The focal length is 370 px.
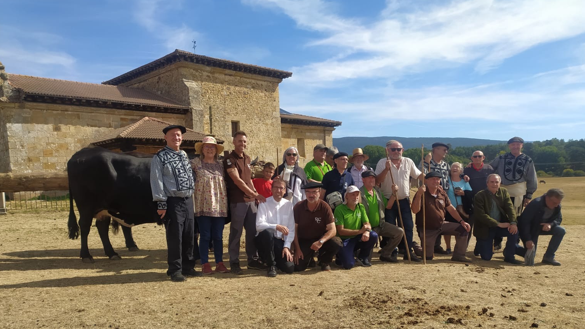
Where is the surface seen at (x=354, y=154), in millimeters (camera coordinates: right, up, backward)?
(988, 157, -5989)

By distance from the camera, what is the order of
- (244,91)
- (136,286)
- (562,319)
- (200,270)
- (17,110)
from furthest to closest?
(244,91), (17,110), (200,270), (136,286), (562,319)

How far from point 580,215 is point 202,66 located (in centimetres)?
1791

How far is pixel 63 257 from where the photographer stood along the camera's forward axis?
6.09 meters

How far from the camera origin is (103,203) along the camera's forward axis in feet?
18.8

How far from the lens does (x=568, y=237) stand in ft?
24.7

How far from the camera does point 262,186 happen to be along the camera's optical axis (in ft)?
18.5

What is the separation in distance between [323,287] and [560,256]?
4.20 metres

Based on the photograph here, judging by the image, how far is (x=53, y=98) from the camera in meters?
15.5

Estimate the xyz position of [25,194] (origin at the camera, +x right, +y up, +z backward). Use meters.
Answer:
(-9.35, -1.04, -12.93)

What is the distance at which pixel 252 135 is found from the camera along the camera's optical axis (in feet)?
74.9

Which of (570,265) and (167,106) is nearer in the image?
(570,265)

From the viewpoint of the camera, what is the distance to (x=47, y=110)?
15.6 m

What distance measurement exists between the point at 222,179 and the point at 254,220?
744 millimetres

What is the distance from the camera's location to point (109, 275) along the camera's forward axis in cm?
488

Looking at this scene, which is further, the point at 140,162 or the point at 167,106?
the point at 167,106

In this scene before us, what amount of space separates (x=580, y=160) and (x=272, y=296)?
2460 inches

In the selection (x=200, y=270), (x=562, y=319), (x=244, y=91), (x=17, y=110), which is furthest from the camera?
(x=244, y=91)

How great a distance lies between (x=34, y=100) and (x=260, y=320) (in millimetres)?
16329

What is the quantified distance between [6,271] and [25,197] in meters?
9.16

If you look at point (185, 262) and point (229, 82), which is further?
point (229, 82)

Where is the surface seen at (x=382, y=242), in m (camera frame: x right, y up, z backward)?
(1.43, -1.24, -5.98)

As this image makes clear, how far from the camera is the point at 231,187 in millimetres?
4993
